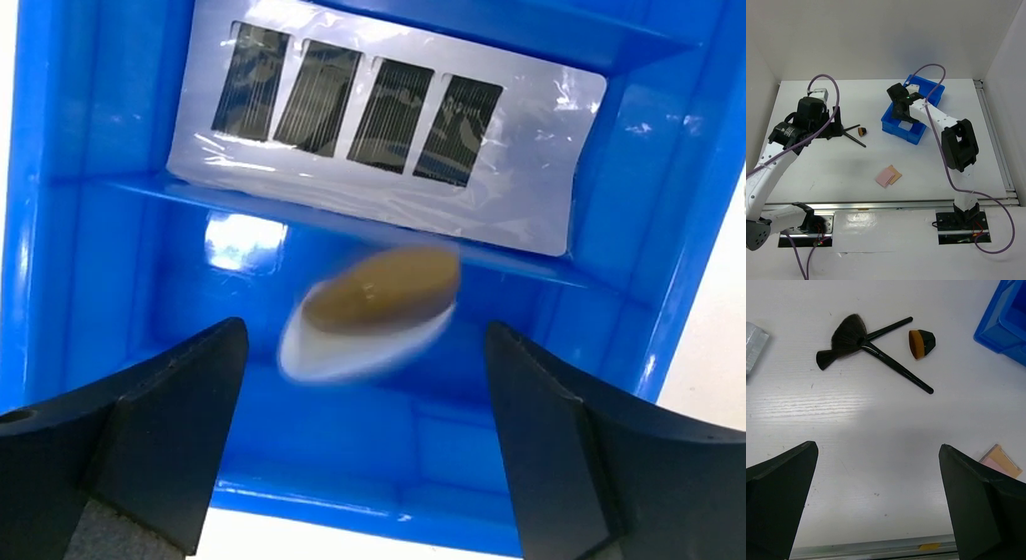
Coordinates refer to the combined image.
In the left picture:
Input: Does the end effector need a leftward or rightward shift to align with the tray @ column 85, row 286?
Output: left
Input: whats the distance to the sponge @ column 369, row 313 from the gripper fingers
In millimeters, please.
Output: approx. 17 millimeters
